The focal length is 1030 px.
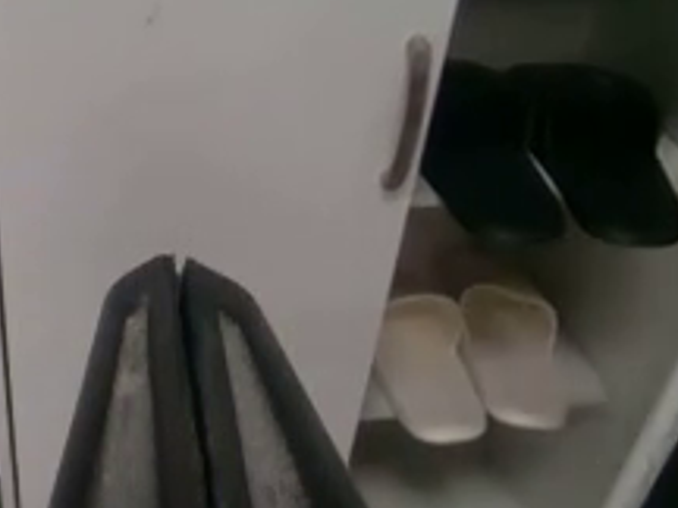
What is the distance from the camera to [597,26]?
42.46 inches

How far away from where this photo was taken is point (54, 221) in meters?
0.665

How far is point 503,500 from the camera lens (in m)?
1.263

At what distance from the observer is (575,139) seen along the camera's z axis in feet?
3.051

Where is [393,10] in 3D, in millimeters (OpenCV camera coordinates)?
(28, -144, 653)

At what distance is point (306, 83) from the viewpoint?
66.3cm

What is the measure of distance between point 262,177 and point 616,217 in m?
0.297

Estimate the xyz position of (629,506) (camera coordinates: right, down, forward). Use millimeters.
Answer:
(262, 237, 1031)

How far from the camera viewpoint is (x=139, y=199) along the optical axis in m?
0.676

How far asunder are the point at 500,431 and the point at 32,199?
2.571 feet

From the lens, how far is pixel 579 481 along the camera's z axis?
1116 mm

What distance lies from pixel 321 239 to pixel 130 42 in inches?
8.25

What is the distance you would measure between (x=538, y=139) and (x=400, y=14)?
1.008 ft

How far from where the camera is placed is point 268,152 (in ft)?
2.251

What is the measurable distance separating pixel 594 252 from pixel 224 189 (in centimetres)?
50.2

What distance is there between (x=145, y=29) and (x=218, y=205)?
0.457 ft

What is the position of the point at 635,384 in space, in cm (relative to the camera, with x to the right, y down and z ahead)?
(26.0, 12.1, 101.5)

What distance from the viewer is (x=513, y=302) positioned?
109.8 centimetres
